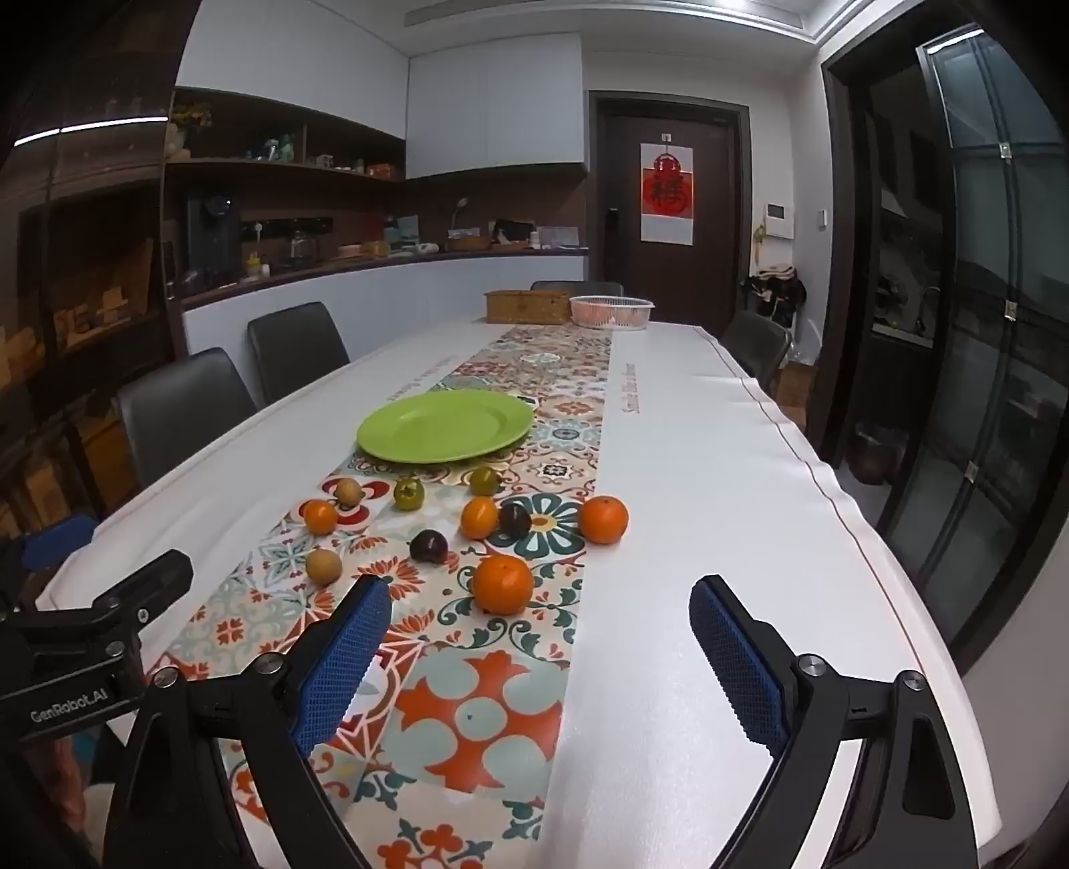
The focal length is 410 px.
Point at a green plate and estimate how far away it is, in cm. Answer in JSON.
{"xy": [451, 424], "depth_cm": 51.8}
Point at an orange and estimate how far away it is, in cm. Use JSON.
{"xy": [502, 583], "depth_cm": 24.7}
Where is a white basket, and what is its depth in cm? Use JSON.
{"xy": [595, 312], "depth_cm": 114.3}
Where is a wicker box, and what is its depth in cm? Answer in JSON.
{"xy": [506, 306], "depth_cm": 120.8}
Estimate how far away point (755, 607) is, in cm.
25.0
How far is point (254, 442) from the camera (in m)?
0.504
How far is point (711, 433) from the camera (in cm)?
51.0
